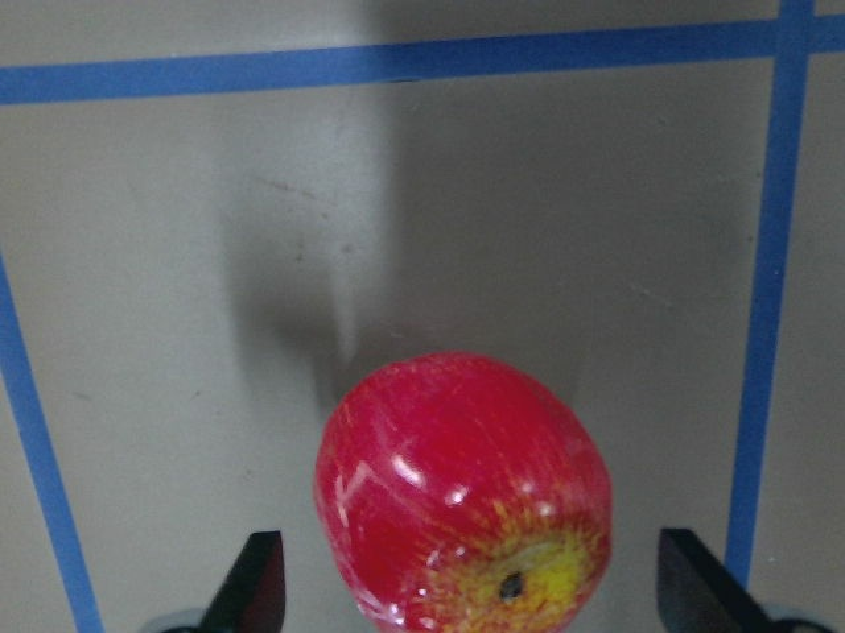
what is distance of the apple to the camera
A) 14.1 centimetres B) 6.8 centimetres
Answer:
A
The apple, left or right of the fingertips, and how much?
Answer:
0.4 centimetres left
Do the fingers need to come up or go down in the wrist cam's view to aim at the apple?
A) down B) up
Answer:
B
